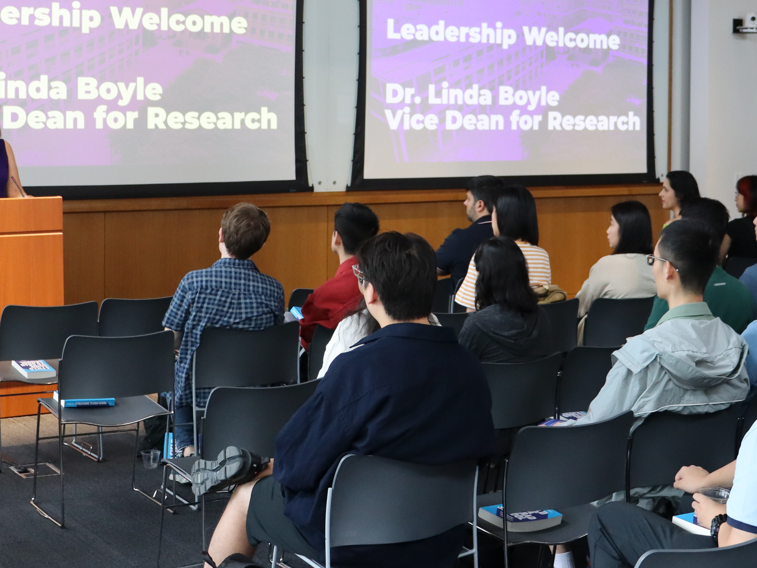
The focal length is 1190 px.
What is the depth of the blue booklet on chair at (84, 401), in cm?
469.1
